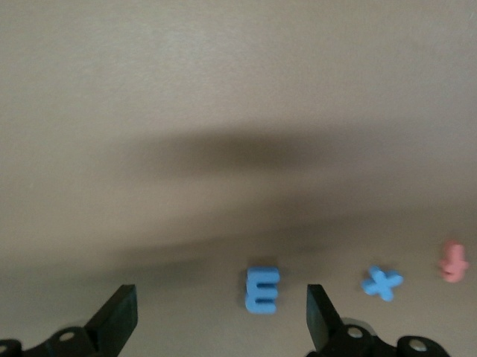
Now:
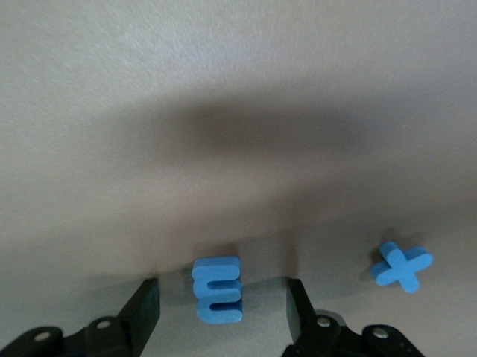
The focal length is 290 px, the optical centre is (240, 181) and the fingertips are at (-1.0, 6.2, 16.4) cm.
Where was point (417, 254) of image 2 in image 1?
[393, 275]
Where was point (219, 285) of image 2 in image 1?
[264, 286]
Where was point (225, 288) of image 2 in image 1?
[268, 289]
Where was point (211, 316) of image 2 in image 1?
[254, 307]
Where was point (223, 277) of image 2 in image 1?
[269, 281]
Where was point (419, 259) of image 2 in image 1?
[395, 279]
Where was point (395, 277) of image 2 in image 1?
[377, 290]
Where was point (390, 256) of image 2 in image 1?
[375, 275]
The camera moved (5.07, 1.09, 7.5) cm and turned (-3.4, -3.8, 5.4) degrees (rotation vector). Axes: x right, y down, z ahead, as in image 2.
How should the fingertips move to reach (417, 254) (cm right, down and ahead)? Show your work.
Same point in image 1: (393, 275)
Lens distortion: small
Without the rotation = (393, 275) rotated by (3.4, 3.8, -5.4) degrees = (423, 244)
Disparity in y = 244 - 254 = -10 px
Pixels from centre = 244 - 181 = 63 px
Depth = (focal length * move down - pixels from centre * move ahead) / disparity = (290 * 1.09 - 63 * 7.5) / (-10) = (316.1 - 472.5) / (-10) = -156.4 / (-10) = 15.6 cm
Right of the camera = (x - centre x) * depth / focal length = (417 - 240) * 15.6 / 290 = 9.5 cm
Down from the camera = (y - centre y) * depth / focal length = (254 - 181) * 15.6 / 290 = 3.9 cm
Offset = (right, down, depth) - fingertips = (9.5, 3.9, 15.6) - (-1.0, 6.2, 16.4) = (10.5, -2.3, -0.8) cm
Between the fingers? no
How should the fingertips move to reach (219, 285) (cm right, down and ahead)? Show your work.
Same point in image 1: (264, 286)
Lens distortion: small
Without the rotation = (264, 286) rotated by (3.4, 3.8, -5.4) degrees = (292, 264)
Disparity in x = 292 - 219 = 73 px
Pixels from centre = 292 - 240 = 52 px
Depth = (focal length * move right - pixels from centre * move ahead) / disparity = (290 * 5.07 - 52 * 7.5) / 73 = (1470.3 - 390) / 73 = 1080.3 / 73 = 14.8 cm
Right of the camera = (x - centre x) * depth / focal length = (219 - 240) * 14.8 / 290 = -1.1 cm
Down from the camera = (y - centre y) * depth / focal length = (285 - 181) * 14.8 / 290 = 5.3 cm
Offset = (right, down, depth) - fingertips = (-1.1, 5.3, 14.8) - (-1.0, 6.2, 16.4) = (-0.1, -0.9, -1.6) cm
Between the fingers? maybe
